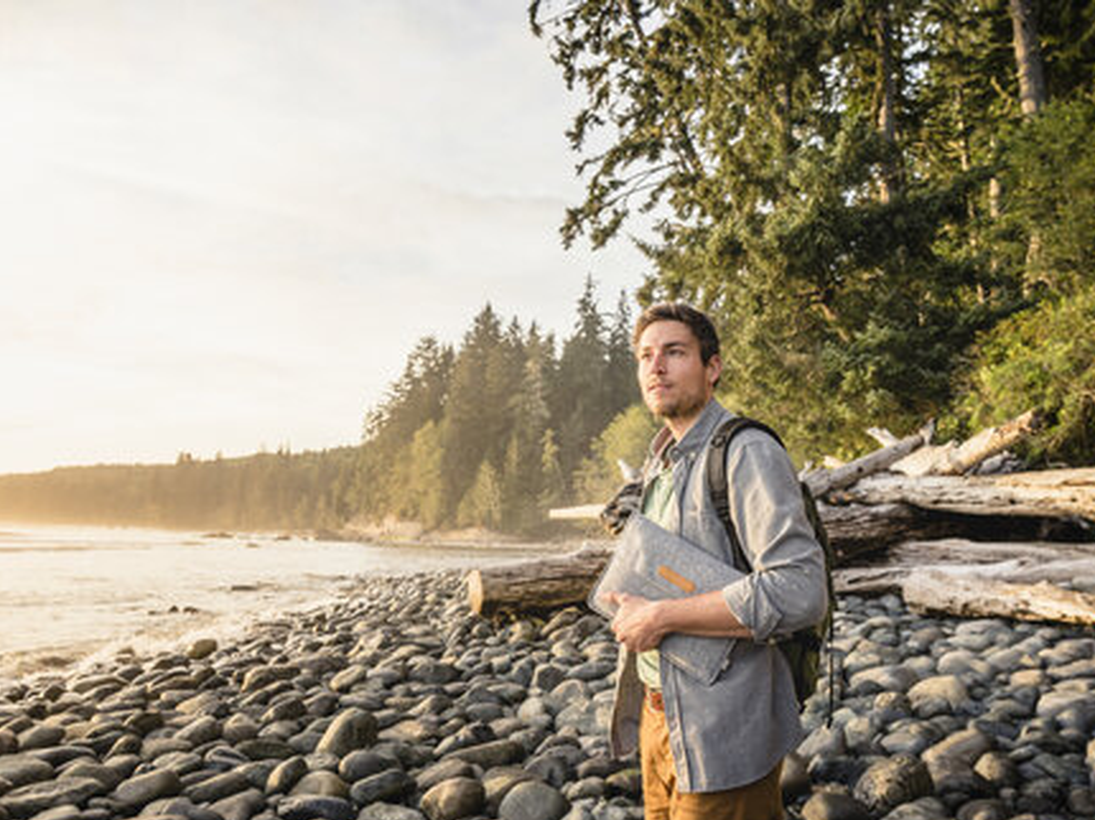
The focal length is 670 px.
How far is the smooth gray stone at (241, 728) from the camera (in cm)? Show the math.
Opposite edges: (222, 727), (260, 727)
Actual size ≈ 26.0 cm
Size in the image = 260 - 222 = 38 px
Distance from the camera = focal length × actual size / size in the image = 670 × 26.0 / 38 = 458.4 cm
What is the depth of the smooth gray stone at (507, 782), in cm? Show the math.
Opposite edges: (487, 805), (529, 772)
Actual size ≈ 29.3 cm
Size in the image = √((529 - 487)² + (805 - 772)²) = 53 px
Distance from the camera = focal length × actual size / size in the image = 670 × 29.3 / 53 = 370.4 cm
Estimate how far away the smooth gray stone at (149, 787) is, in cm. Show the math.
Opposite edges: (112, 803), (178, 774)
Actual size ≈ 39.4 cm
Size in the image = √((178 - 112)² + (803 - 774)²) = 72 px
Distance from the camera = focal length × actual size / size in the image = 670 × 39.4 / 72 = 366.6 cm
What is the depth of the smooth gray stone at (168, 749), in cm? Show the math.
Opposite edges: (140, 754), (190, 741)
Actual size ≈ 33.5 cm
Size in the image = √((190 - 140)² + (754 - 741)²) = 52 px
Distance from the camera = focal length × actual size / size in the image = 670 × 33.5 / 52 = 431.6 cm
